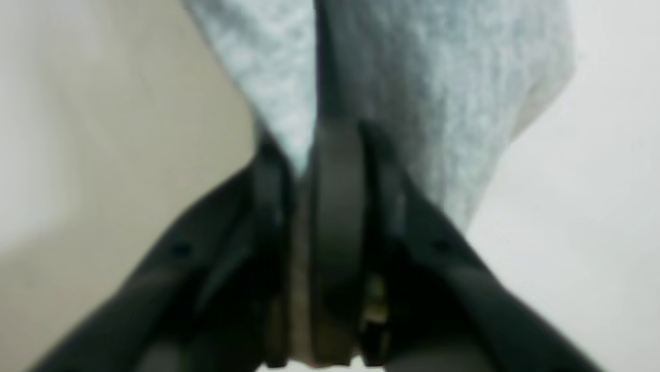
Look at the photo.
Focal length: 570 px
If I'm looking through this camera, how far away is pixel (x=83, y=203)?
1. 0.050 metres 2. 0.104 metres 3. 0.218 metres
3
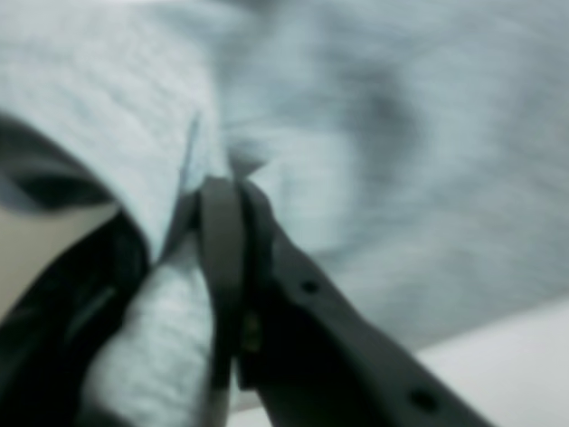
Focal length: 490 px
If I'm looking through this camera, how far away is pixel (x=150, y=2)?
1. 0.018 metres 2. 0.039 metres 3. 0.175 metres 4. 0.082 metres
3
